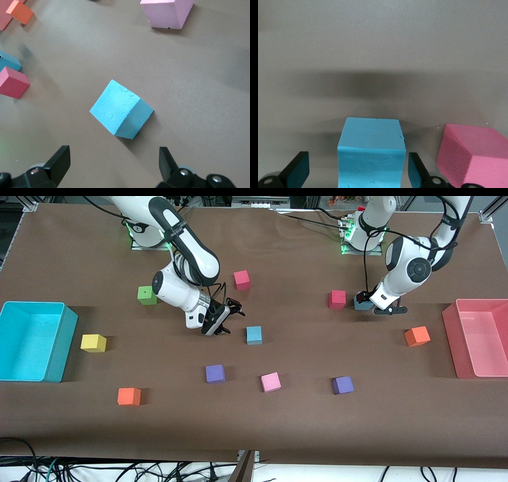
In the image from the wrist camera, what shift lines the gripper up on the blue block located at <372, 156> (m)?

Approximately 0.012 m to the right and 0.008 m up.

